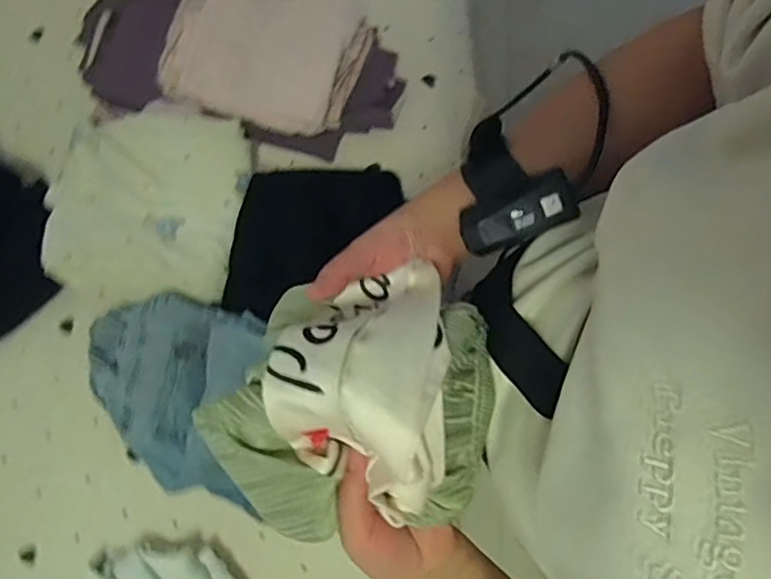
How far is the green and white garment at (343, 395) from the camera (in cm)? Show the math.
Endpoints: (195, 413), (493, 413)
Physical span ≈ 17.6 cm
Span in pixels = 493 - 195 = 298 px
Focal length ≈ 590 px
Depth = focal length * physical span / span in pixels = 590 * 17.6 / 298 = 34.8 cm
